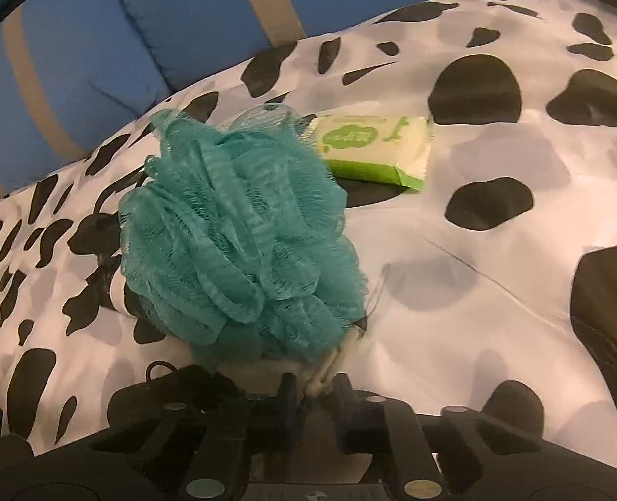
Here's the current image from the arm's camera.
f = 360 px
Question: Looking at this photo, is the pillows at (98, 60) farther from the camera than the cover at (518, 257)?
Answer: yes

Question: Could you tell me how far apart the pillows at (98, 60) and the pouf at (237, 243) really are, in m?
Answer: 0.486 metres

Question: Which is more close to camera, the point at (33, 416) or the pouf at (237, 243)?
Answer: the pouf at (237, 243)

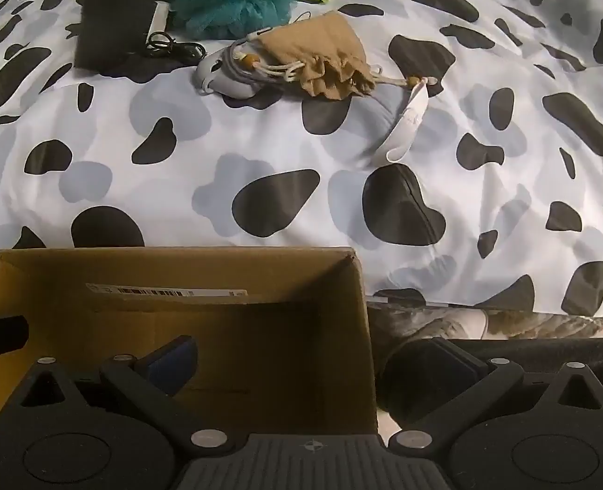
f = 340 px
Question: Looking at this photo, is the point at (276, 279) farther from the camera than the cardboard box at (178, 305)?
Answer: no

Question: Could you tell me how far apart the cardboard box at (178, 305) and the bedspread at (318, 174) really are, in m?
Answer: 0.148 metres

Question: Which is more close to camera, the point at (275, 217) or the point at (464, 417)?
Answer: the point at (464, 417)

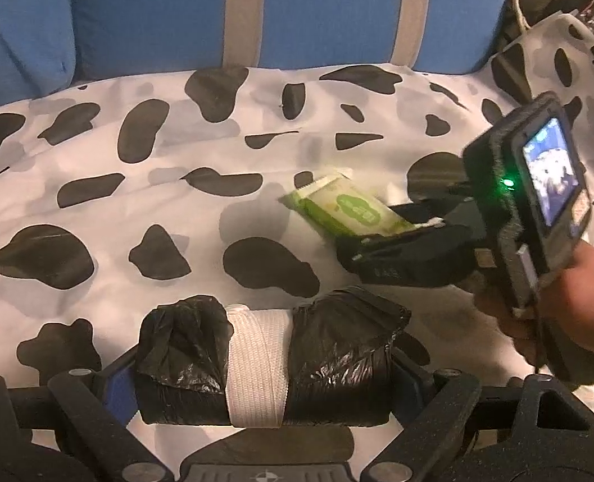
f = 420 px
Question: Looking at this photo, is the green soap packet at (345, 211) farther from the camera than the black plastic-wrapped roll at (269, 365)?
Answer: yes

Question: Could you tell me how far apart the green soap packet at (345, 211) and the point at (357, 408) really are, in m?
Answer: 0.241 metres

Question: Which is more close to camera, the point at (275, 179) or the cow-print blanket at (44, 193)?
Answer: the cow-print blanket at (44, 193)

